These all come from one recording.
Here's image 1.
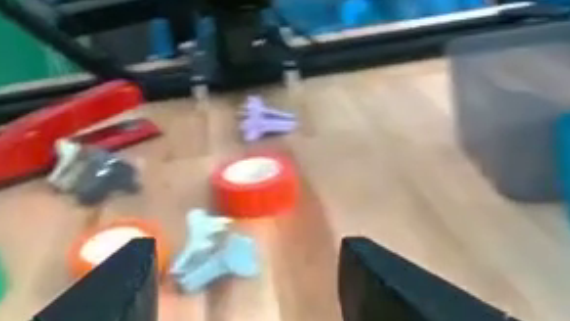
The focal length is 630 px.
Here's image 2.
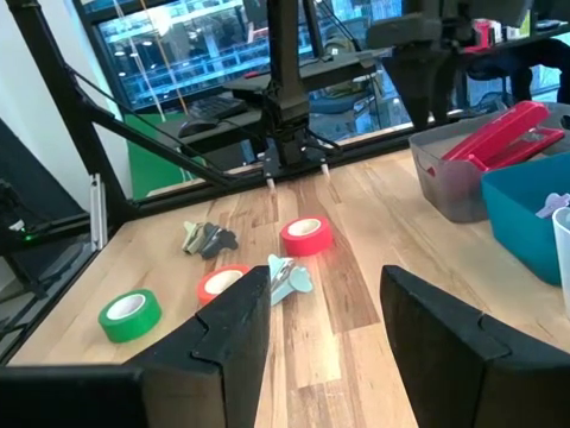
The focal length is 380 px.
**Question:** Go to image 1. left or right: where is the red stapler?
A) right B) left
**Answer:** B

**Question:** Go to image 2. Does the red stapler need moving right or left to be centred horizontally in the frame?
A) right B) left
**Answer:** B

